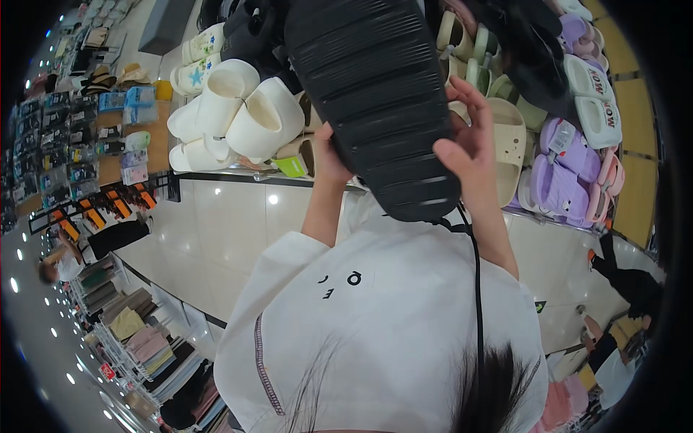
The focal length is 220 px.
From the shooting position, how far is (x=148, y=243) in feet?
7.199

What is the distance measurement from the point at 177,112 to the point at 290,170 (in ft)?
1.302

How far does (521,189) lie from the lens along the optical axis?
38.9cm

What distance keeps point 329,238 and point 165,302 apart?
3.130m

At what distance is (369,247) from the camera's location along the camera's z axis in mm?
252

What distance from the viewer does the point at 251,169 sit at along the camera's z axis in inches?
24.59

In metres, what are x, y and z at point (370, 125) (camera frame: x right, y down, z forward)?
(0.030, -0.074, 0.166)

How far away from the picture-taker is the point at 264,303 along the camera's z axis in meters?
0.203

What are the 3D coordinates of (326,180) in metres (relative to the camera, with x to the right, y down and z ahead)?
(-0.010, -0.056, 0.329)

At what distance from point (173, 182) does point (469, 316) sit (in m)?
2.242

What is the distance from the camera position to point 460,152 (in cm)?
14.5

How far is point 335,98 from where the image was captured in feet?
0.522

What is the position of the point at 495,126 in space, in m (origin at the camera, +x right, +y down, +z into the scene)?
(0.296, -0.167, 0.301)

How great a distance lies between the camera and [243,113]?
0.335 meters

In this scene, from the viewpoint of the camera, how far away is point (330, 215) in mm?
347
